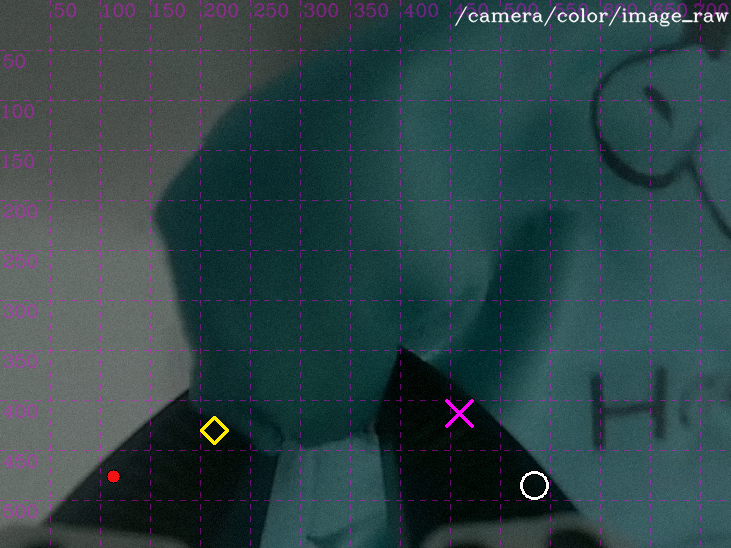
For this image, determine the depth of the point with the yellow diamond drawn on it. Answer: Approx. 106 millimetres.
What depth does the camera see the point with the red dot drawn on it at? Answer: Approx. 92 millimetres.
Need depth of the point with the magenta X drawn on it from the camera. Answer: Approx. 110 millimetres.
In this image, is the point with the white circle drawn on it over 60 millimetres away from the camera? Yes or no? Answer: Yes.
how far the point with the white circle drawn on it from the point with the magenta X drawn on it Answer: Approx. 20 millimetres.
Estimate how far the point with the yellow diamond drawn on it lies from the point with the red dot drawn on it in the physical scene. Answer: Approx. 18 millimetres.
